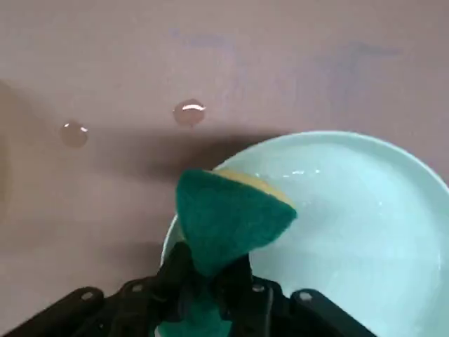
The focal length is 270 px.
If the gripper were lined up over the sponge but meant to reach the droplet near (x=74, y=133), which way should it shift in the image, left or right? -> left
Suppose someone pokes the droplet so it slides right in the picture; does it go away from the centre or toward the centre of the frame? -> toward the centre
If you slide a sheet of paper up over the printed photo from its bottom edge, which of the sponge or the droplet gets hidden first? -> the sponge
